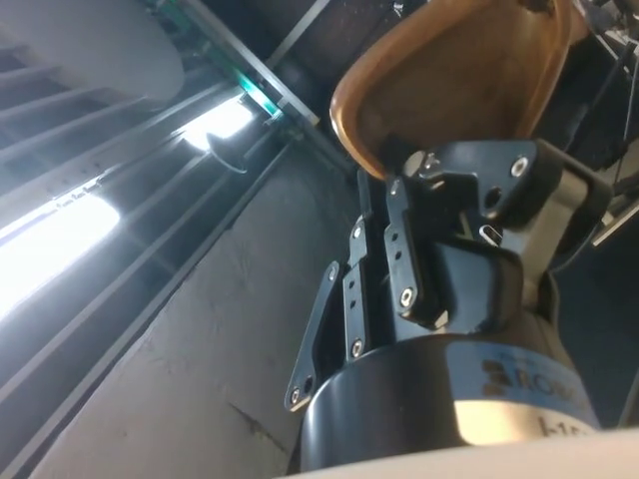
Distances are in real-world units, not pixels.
Measure the spot at pixel x=185, y=338 to the spot at pixel x=268, y=42, straight line.
about 3.00 m
How far is the spot at pixel x=268, y=42 from where the picture was taken?
about 4.75 m
What's the distance to the spot at pixel x=64, y=17 from the camera position?
about 3.19 m
